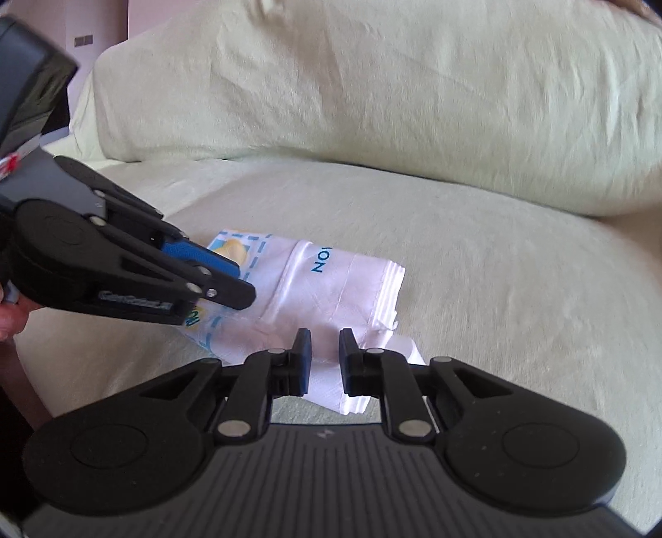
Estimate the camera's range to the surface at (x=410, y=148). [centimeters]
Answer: 51.7 centimetres
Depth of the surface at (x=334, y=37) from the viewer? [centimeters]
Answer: 45.1 centimetres
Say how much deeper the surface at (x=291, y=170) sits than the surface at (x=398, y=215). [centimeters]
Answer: 16.6 centimetres
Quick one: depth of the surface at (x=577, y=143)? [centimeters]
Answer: 36.0 centimetres
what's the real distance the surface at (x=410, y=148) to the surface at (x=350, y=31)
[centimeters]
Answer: 24.8 centimetres
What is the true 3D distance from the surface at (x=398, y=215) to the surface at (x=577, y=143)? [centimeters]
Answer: 36.5 centimetres
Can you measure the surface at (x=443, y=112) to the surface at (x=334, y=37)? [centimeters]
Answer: 24.3 centimetres
